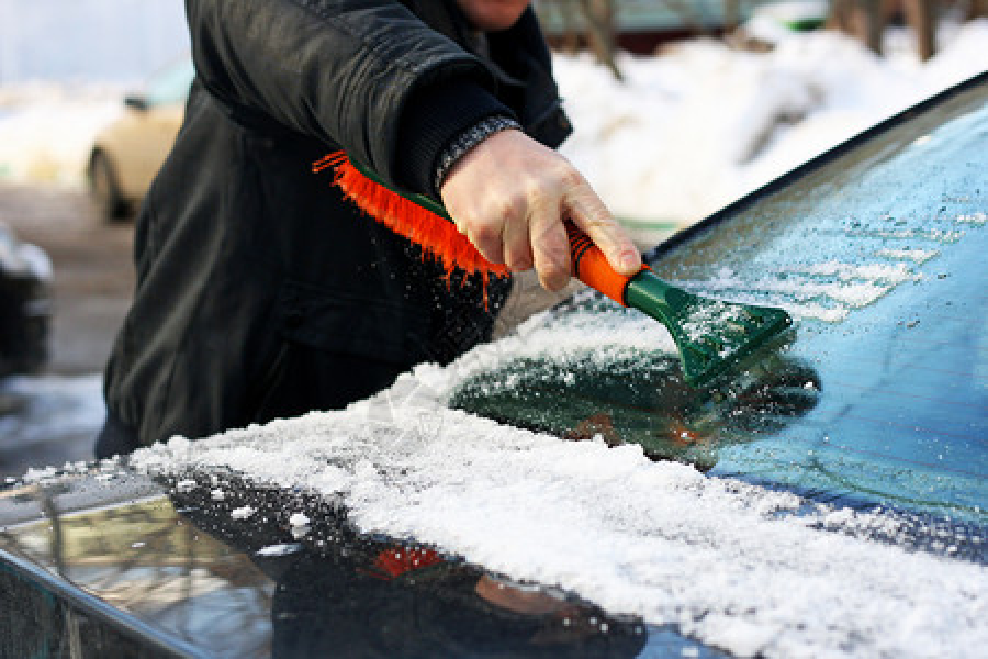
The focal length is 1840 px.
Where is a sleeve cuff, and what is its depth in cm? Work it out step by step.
Location: (440, 130)
Edges: (396, 181), (479, 84)
Apparent span = sqrt((479 - 396)**2 + (181 - 84)**2) = 128 px
True span ~ 8.7 cm
Depth = focal length * true span / apparent span = 1840 * 8.7 / 128 = 125.1 cm
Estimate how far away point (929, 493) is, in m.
1.110
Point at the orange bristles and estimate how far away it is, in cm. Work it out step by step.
Location: (409, 220)
Edges: (319, 161), (506, 275)
Apparent span = sqrt((506 - 319)**2 + (275 - 161)**2) = 219 px
True span ~ 16.8 cm
Depth = focal length * true span / apparent span = 1840 * 16.8 / 219 = 141.2 cm
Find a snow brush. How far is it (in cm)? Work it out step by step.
Location: (672, 306)
Edges: (312, 165), (778, 350)
Apparent span = sqrt((778 - 312)**2 + (350 - 165)**2) = 501 px
True span ~ 34.0 cm
Depth = focal length * true span / apparent span = 1840 * 34.0 / 501 = 124.9 cm
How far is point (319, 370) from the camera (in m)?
1.580
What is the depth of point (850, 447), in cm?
117.5
